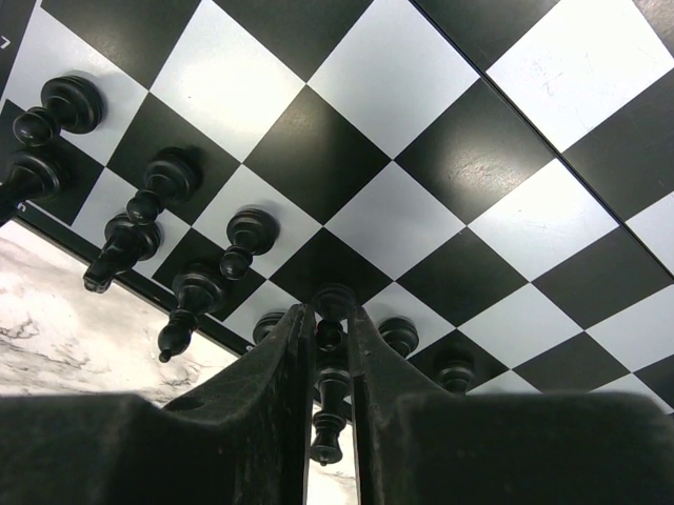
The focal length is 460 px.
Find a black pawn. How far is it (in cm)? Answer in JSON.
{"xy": [73, 110], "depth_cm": 12.3}
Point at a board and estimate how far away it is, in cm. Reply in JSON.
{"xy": [510, 160], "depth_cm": 12.7}
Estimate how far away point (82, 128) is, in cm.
13.0
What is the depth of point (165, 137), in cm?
13.4
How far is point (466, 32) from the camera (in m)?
0.109
